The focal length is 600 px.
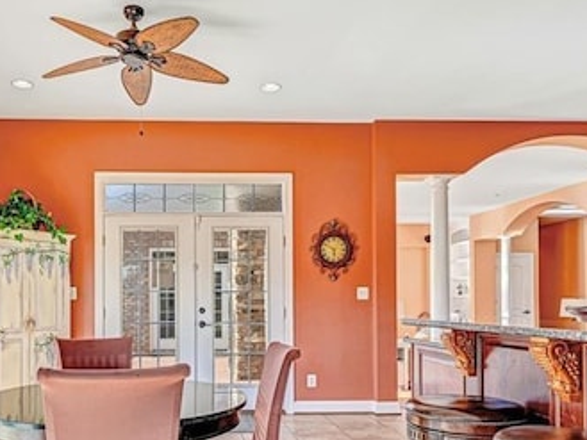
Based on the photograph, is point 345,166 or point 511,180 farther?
point 511,180

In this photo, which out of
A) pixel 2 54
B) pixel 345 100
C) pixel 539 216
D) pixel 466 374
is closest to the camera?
pixel 466 374

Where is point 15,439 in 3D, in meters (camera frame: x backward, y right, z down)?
(-1.93, -0.97, 0.76)

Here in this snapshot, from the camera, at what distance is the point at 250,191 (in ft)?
19.1

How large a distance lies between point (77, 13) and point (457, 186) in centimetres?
660

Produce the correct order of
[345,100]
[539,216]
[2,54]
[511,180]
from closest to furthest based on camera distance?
[2,54]
[345,100]
[511,180]
[539,216]

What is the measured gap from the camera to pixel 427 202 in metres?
10.7

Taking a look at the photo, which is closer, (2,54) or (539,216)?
(2,54)

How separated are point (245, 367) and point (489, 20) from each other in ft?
11.6

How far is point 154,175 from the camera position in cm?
561

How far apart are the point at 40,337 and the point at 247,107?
2654mm

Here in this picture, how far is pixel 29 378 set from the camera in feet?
15.0

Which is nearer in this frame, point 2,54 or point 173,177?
point 2,54

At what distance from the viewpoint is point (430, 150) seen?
19.5 feet

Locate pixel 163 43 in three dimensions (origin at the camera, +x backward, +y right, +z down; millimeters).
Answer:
(-3177, -690, -915)

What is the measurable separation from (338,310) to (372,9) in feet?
9.63

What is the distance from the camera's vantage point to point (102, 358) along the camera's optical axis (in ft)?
10.4

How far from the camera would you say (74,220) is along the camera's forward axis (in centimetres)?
542

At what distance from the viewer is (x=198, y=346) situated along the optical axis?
18.4 feet

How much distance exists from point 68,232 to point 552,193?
7711 millimetres

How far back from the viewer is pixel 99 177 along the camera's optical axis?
217 inches

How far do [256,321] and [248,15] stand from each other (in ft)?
9.84

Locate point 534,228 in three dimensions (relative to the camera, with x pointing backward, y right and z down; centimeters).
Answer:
(-1214, 447, 22)
